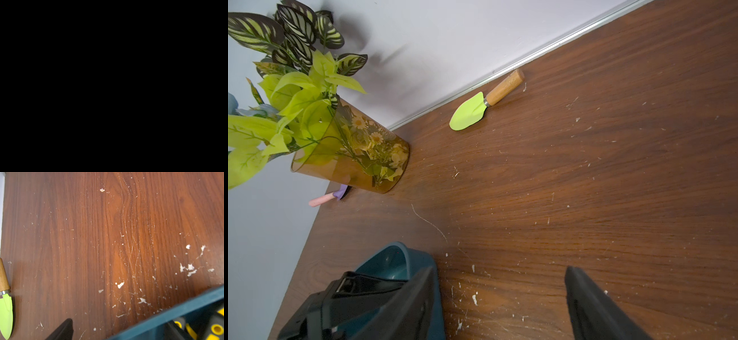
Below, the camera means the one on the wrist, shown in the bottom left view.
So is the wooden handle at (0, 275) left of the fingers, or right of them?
Relative to my fingers, the wooden handle at (0, 275) is on my left.
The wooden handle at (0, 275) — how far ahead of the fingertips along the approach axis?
The gripper's remaining advance to be level with the wooden handle at (0, 275) is 0.154 meters.
